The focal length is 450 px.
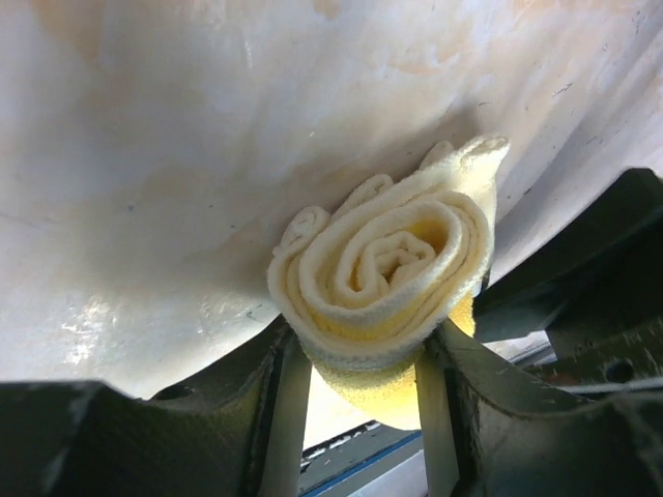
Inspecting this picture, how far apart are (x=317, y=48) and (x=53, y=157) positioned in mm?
53

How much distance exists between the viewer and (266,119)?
0.10 meters

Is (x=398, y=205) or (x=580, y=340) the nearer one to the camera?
(x=398, y=205)

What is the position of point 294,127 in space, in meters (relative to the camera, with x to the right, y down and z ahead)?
(-0.008, -0.028, 0.103)

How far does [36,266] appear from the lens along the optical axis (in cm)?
9.0

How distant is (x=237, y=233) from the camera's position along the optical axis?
0.12 meters

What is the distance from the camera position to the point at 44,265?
0.299ft

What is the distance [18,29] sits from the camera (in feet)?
0.21

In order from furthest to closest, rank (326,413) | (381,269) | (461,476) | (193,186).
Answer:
(326,413) > (381,269) > (193,186) > (461,476)

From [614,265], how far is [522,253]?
0.08 m

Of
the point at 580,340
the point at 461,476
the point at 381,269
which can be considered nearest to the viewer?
the point at 461,476

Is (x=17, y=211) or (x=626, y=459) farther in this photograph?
(x=17, y=211)

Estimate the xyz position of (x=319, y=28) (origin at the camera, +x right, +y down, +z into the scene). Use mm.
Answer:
(-2, -44, 90)

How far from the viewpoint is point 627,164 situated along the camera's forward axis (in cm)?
26.7

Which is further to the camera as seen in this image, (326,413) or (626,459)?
(326,413)

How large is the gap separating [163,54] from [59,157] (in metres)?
0.03

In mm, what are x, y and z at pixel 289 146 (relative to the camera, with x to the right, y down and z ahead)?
(-10, -24, 106)

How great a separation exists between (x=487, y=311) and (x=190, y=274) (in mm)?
129

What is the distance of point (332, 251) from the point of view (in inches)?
4.75

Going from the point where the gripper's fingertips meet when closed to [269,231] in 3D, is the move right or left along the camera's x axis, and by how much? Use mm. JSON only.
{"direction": "left", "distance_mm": 27}

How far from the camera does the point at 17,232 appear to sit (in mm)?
84

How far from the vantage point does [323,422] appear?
9.86 inches

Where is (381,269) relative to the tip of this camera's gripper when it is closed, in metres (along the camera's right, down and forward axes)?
(0.003, -0.014, -0.030)

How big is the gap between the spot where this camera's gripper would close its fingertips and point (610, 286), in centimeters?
11.1

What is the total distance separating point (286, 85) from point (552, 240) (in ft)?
0.45

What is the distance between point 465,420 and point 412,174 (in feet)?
0.25

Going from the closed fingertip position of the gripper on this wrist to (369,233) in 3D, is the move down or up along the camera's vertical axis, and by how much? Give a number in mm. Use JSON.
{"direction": "up", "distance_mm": 23}
